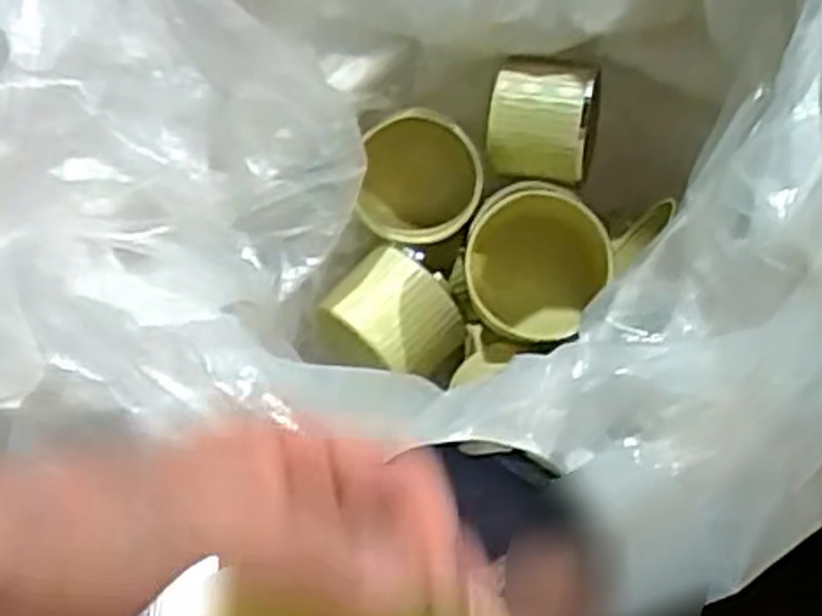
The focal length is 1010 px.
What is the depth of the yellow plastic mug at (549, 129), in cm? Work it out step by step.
Edge pixels: (544, 58), (544, 180)
Physical size: about 10.2 cm
Apparent size = 180 - 58 = 122 px
Distance = focal length * physical size / apparent size = 1010 * 10.2 / 122 = 84.4 cm
